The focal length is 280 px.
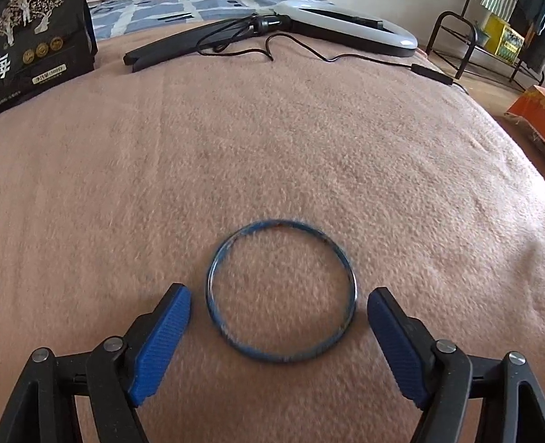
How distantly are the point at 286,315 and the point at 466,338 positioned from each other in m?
0.101

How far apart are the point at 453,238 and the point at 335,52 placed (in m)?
0.269

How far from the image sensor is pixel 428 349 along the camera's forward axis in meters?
0.068

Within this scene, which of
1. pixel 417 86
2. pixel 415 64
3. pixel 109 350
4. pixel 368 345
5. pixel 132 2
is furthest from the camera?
pixel 132 2

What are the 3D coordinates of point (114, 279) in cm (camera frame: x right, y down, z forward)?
(-7.6, 2.8, 11.6)

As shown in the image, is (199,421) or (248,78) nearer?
(199,421)

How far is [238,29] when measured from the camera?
0.279 m

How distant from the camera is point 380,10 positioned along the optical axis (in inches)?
50.07

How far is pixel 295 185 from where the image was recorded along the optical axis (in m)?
0.159

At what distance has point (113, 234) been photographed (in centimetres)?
12.9

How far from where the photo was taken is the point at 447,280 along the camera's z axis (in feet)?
0.432

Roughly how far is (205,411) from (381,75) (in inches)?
13.54

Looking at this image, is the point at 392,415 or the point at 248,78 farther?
the point at 248,78

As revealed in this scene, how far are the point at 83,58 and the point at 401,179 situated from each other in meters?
0.347

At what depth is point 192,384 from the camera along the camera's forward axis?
9.5 cm

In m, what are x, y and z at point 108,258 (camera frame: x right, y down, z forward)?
(-0.083, 0.019, 0.121)

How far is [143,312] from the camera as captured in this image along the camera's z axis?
110 millimetres
